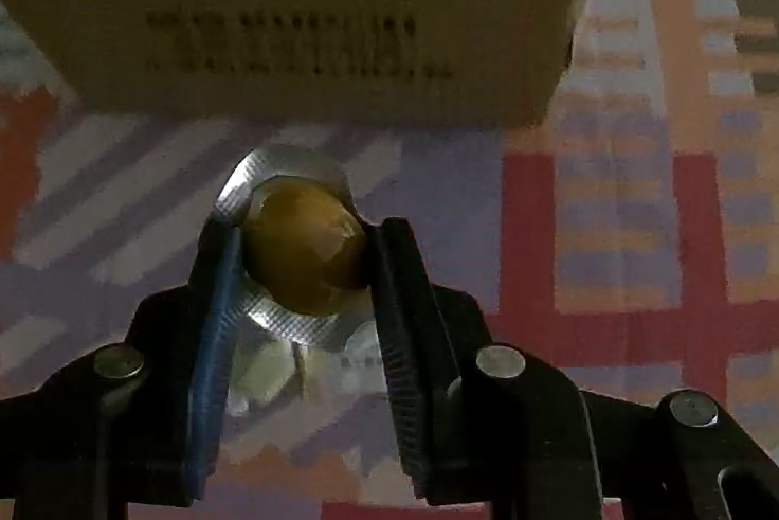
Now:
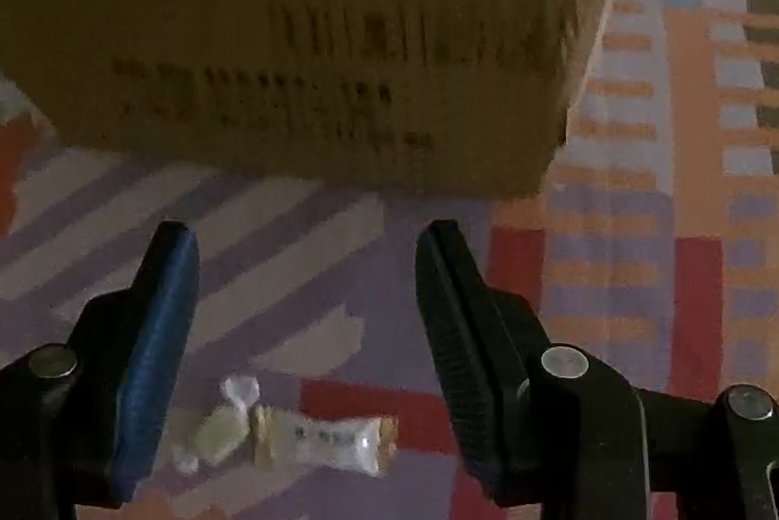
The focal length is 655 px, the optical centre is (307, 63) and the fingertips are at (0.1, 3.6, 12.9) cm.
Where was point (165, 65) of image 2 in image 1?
[200, 13]
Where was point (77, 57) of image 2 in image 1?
[110, 13]
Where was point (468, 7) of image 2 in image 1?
out of view
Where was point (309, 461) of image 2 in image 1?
[356, 390]
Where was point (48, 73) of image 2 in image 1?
[77, 33]
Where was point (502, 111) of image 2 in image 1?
[518, 36]
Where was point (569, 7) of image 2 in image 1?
out of view
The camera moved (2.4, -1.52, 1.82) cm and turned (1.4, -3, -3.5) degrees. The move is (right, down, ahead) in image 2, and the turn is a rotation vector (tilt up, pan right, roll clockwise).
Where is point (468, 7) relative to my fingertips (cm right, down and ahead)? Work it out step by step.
In image 1: out of view, so can't triangulate
Depth ≈ 16.1 cm
Right of the camera = (x − centre x) × depth / focal length = (468 − 307) × 16.1 / 655 = 4.0 cm
Down from the camera = (y − centre y) × depth / focal length = (7 − 63) × 16.1 / 655 = -1.4 cm
From the fingertips = (right, down, depth) − fingertips = (4.0, -1.4, 16.1) − (0.1, 3.6, 12.9) = (3.9, -5.0, 3.2) cm
Between the fingers? no
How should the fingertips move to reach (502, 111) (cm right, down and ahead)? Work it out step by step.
In image 1: (518, 36)
Lens distortion: small
With the camera's turn undone = (518, 36) rotated by (-1.4, 3, 3.5) degrees = (557, 66)
Disparity in x = 557 − 502 = 55 px
Pixels from centre = 557 − 307 = 250 px
Depth = (focal length × move right − pixels from centre × move ahead) / disparity = (655 × 2.4 − 250 × 1.82) / 55 = (1572 − 455) / 55 = 1117 / 55 = 20.3 cm
Right of the camera ≈ 6.3 cm
Down from the camera ≈ 1.6 cm
From the fingertips = (right, down, depth) − fingertips = (6.3, 1.6, 20.3) − (0.1, 3.6, 12.9) = (6.2, -2.0, 7.4) cm
Between the fingers? no
